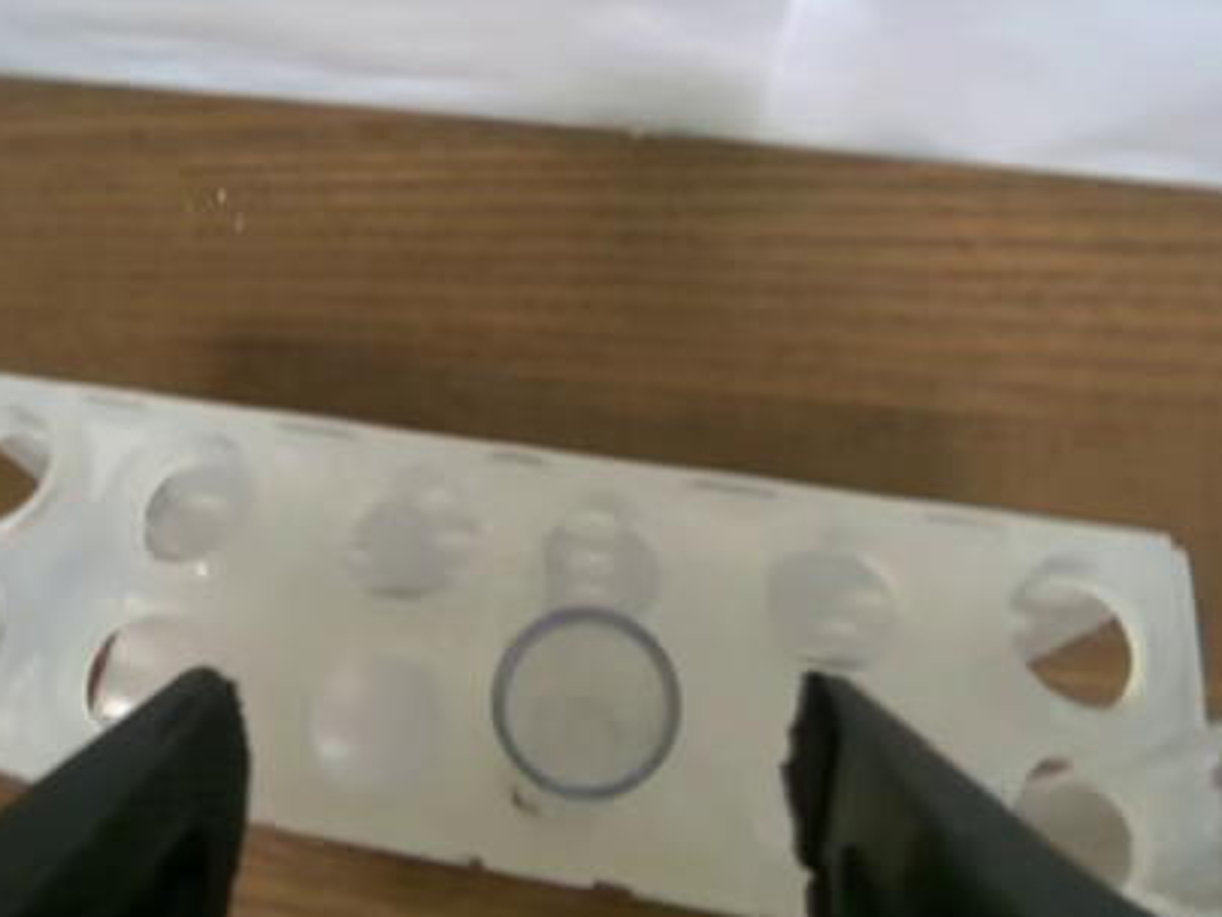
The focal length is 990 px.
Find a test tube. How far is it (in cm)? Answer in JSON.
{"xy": [588, 679], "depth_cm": 12.9}
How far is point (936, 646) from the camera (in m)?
0.127
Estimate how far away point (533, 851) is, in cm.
12.2
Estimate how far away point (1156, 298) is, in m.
0.252
